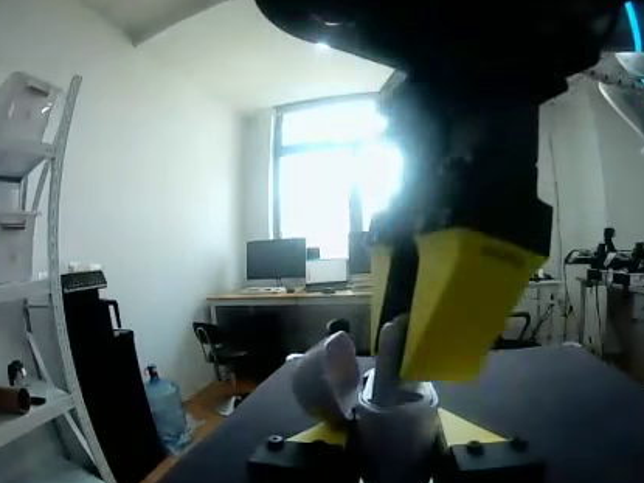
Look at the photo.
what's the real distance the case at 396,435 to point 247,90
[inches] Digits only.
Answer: 124.8
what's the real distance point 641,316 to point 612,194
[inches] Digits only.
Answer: 57.8
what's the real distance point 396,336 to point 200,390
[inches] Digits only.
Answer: 105.5
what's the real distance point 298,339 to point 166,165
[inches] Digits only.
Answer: 68.0
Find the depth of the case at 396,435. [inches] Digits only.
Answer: 2.8
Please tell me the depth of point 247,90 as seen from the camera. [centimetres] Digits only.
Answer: 278.3
